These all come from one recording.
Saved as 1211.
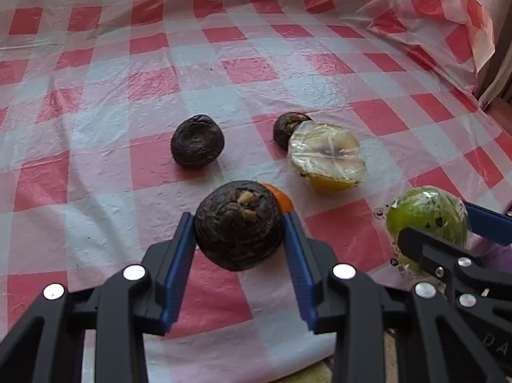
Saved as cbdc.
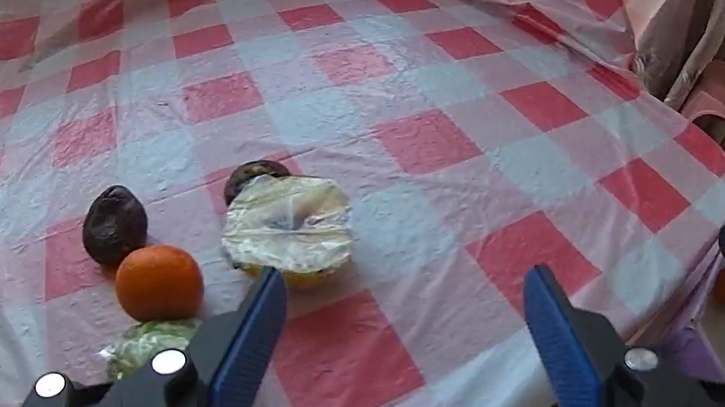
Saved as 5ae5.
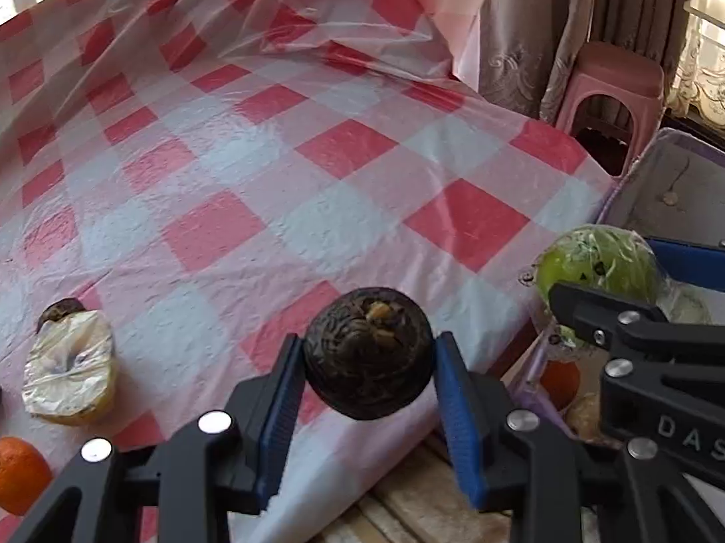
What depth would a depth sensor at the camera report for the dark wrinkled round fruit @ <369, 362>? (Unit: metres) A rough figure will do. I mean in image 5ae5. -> around 0.11m
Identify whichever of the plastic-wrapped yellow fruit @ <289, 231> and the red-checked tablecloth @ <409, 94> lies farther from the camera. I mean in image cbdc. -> the red-checked tablecloth
